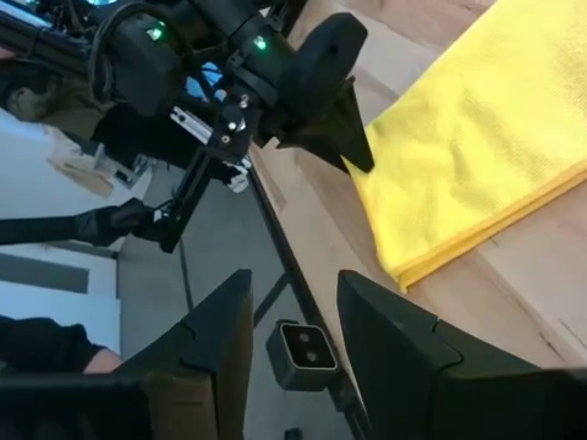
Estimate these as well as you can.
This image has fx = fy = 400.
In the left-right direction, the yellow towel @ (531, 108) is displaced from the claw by 6 in to the right.
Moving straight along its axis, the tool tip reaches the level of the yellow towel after 6 in.
